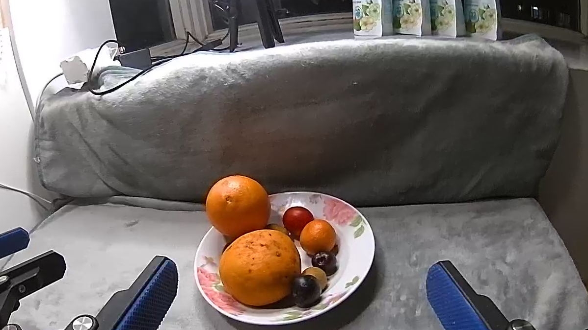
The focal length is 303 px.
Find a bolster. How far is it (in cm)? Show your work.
Position in the image: (298, 121)
Opposite edges: (300, 44), (303, 190)
Size in pixels = sqrt((303 - 300)**2 + (190 - 44)**2) = 146 px
Actual size ~ 17.0 cm
Distance from the camera = focal length * actual size / size in pixels = 303 * 17.0 / 146 = 35.3 cm
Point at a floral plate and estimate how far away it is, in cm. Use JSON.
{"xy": [358, 232], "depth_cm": 29.5}
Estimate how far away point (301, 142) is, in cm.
33.4
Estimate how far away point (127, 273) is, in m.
0.313
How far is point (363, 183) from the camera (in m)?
0.356
